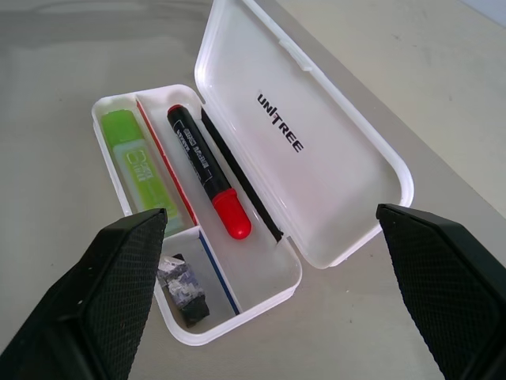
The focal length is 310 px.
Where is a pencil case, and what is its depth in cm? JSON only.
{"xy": [315, 150], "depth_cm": 19.2}
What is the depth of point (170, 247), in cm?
21.3
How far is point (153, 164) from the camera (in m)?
0.235
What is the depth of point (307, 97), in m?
0.190
